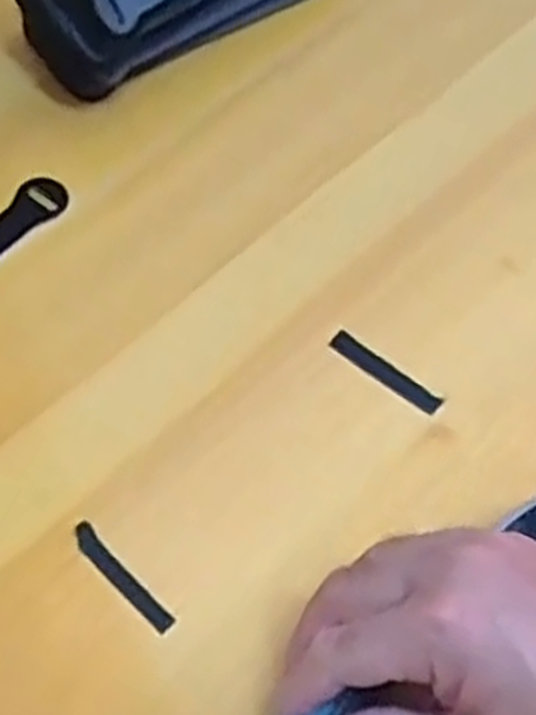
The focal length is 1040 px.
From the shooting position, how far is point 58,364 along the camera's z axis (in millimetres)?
528

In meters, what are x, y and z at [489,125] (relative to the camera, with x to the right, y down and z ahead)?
(0.121, -0.127, 0.577)

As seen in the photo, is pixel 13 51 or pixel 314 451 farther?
pixel 13 51

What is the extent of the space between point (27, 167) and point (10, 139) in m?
0.03

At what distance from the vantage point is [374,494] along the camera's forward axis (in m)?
0.45

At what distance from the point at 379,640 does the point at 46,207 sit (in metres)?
0.31

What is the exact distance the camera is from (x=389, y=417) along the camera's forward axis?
0.48 m

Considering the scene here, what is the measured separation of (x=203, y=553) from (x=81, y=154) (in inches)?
9.72

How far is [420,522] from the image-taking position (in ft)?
1.46

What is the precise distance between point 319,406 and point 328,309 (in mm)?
53

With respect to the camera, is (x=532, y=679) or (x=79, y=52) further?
(x=79, y=52)

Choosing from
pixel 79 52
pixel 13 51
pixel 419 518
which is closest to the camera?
pixel 419 518

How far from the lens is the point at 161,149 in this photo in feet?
1.98

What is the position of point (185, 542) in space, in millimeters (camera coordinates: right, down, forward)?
(-35, 80, 443)

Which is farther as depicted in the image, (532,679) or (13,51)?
(13,51)

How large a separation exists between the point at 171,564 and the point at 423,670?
0.14m

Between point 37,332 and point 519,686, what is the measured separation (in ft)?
1.00

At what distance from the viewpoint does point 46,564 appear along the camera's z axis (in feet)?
1.42

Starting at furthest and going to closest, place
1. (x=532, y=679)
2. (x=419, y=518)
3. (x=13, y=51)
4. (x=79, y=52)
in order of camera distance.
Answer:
(x=13, y=51) > (x=79, y=52) > (x=419, y=518) > (x=532, y=679)

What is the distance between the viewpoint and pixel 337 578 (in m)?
0.37

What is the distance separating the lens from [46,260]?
0.54 meters

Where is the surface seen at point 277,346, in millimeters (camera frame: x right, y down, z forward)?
(5, -5, 500)

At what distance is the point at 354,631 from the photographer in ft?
1.16
